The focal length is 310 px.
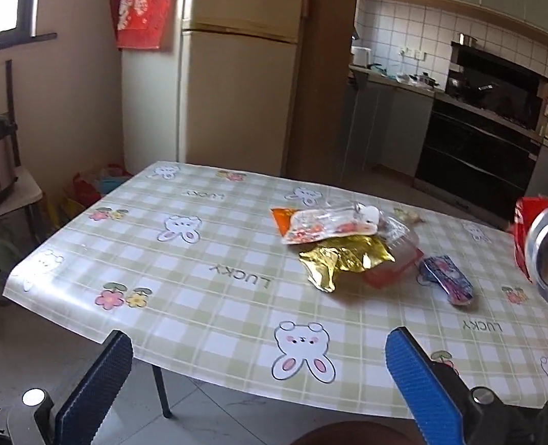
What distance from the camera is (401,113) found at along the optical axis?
2.212m

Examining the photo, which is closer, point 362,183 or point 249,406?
point 249,406

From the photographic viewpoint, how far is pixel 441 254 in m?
0.599

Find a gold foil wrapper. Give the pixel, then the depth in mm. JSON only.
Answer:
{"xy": [341, 262], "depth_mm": 451}

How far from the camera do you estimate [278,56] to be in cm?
98.3

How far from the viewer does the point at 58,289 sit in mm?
381

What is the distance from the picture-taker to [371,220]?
1.729 ft

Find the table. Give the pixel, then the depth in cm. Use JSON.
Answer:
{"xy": [208, 290], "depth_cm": 43.4}

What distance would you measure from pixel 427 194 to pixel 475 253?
1.878 meters

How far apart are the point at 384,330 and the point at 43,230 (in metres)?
1.014

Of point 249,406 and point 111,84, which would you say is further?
point 111,84

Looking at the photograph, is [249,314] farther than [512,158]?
No

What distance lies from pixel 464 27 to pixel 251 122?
2.474 meters

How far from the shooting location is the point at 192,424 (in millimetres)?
669

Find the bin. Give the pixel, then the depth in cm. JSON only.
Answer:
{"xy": [361, 443], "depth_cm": 38.9}

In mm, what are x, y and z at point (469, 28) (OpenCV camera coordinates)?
(1745, -1734, 1986)

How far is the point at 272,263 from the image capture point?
0.508 metres

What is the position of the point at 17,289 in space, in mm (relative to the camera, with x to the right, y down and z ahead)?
(-408, 101, 368)

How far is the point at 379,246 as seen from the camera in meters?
0.456

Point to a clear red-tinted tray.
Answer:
(399, 259)

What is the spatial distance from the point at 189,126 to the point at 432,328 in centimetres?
78.0
